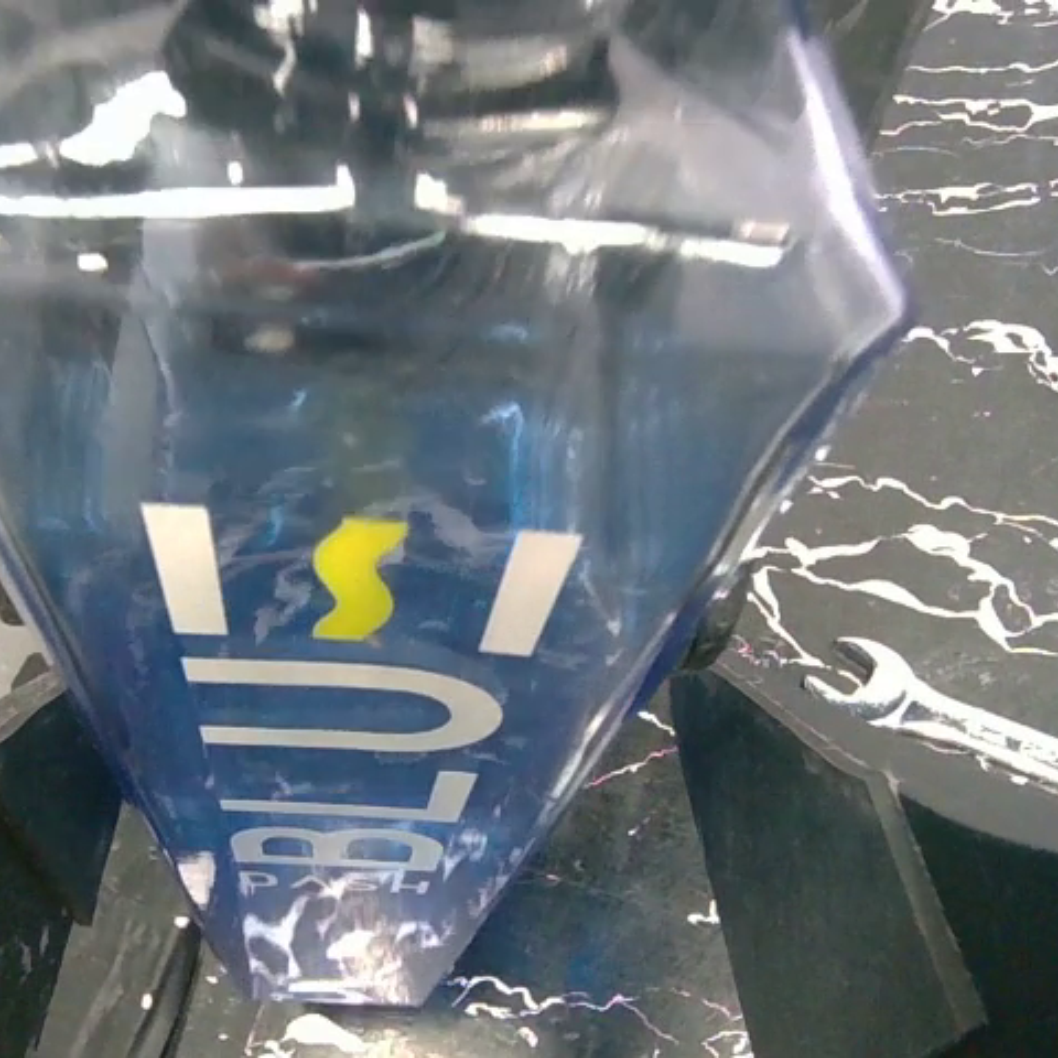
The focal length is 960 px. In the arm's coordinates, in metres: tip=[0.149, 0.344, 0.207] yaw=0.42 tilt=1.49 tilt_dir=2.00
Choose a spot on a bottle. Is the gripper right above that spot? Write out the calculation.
Bottle: at (386, 303)
Going straight down, the gripper lands at: (518, 939)
Gap right in the image ≈ 0.016 m (measured in the arm's xy plane; from this camera angle, the point appears left of the landing spot)
Gap up in the image ≈ -0.027 m (measured in the arm's xy plane; from this camera angle, the point appears above the landing spot)
Image right, in the arm's axes = (cos(yaw), sin(yaw)) = (cos(0.42), sin(0.42)) = (0.913, 0.408)
Image up, in the arm's axes = (-sin(yaw), cos(yaw)) = (-0.408, 0.913)
Move = gap right * image right + gap up * image up = 0.016 * (0.913, 0.408) + (-0.027) * (-0.408, 0.913) = (0.026, -0.018) m
Target = tip + move = (0.149, 0.344) + (0.026, -0.018) = (0.175, 0.326) m
Length of the move = sqrt(0.026^2 + (-0.018)^2) = 0.032 m
Lined up (within 0.02 m)? 0.032 >= 0.02, so no
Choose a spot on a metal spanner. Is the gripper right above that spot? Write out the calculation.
Metal spanner: at (893, 699)
Going straight down, the gripper lands at: (518, 939)
Gap right in the image ≈ 0.130 m
Gap up in the image ≈ 0.067 m
Image right, in the arm's axes = (cos(yaw), sin(yaw)) = (cos(0.42), sin(0.42)) = (0.913, 0.408)
Image up, in the arm's axes = (-sin(yaw), cos(yaw)) = (-0.408, 0.913)
Move = gap right * image right + gap up * image up = 0.130 * (0.913, 0.408) + 0.067 * (-0.408, 0.913) = (0.091, 0.114) m
Target = tip + move = (0.149, 0.344) + (0.091, 0.114) = (0.240, 0.458) m
Length of the move = sqrt(0.091^2 + 0.114^2) = 0.146 m
Lined up (within 0.02 m)? 0.146 >= 0.02, so no
